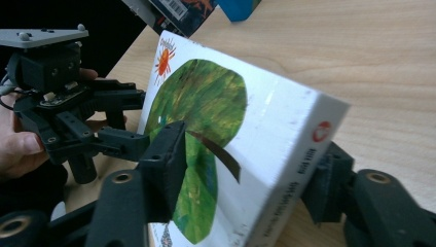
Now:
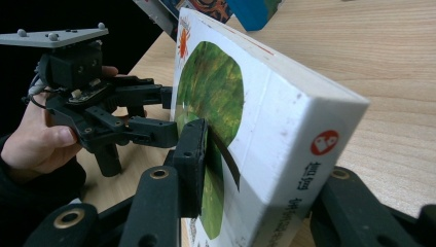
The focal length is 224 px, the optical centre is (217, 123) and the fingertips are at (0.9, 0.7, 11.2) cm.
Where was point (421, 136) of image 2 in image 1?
[408, 120]
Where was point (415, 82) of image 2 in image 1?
[402, 66]
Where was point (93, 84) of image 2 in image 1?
[69, 87]
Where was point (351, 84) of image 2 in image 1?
[337, 72]
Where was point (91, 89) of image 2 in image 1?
[66, 92]
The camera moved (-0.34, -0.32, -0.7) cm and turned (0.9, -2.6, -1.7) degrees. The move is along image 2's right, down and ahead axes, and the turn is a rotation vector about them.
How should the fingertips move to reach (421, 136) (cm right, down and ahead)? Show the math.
Same point in image 1: (408, 120)
Lens distortion: small
With the camera's turn undone = (408, 120) rotated by (-0.9, 2.6, 1.7) degrees = (426, 130)
Shift in y = 130 - 136 = -6 px, too small to triangulate
Depth: about 11.1 cm
Right of the camera = (x - centre x) * depth / focal length = (421 - 217) * 11.1 / 224 = 10.1 cm
Down from the camera = (y - centre y) * depth / focal length = (136 - 123) * 11.1 / 224 = 0.6 cm
From the fingertips = (right, down, depth) - fingertips = (10.1, 0.6, 11.1) - (0.9, 0.7, 11.2) = (9.2, -0.1, -0.1) cm
If I closed now, would that point be between the fingertips? no
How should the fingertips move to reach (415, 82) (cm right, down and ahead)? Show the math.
Same point in image 1: (402, 66)
Lens distortion: small
With the camera's turn undone = (402, 66) rotated by (-0.9, 2.6, 1.7) degrees = (421, 73)
Shift in y = 73 - 82 = -9 px, too small to triangulate
Depth: about 12.6 cm
Right of the camera: about 11.3 cm
Down from the camera: about -2.3 cm
From the fingertips = (right, down, depth) - fingertips = (11.3, -2.3, 12.6) - (0.9, 0.7, 11.2) = (10.4, -3.0, 1.4) cm
If I closed now, would that point be between the fingertips? no
